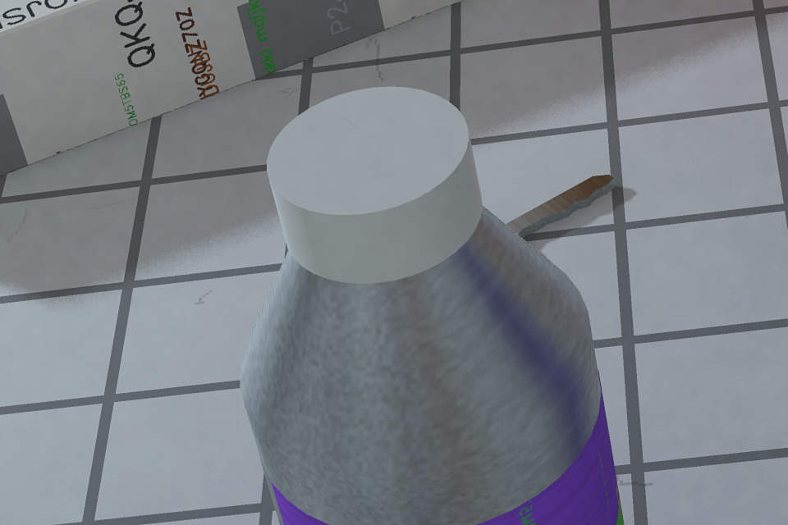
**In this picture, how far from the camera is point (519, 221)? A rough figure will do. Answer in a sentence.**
That's 53 centimetres.

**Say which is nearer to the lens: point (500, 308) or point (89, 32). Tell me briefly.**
Looks like point (500, 308).

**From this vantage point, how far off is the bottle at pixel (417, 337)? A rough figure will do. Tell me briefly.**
Somewhere near 35 centimetres.

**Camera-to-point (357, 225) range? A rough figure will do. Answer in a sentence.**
It's roughly 34 centimetres from the lens.

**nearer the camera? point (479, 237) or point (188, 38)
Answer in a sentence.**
The nearer one is point (479, 237).

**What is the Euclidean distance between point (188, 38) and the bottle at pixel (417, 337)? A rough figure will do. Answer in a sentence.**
I get 25 centimetres.

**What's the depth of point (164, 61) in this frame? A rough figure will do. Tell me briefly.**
Depth: 58 centimetres.

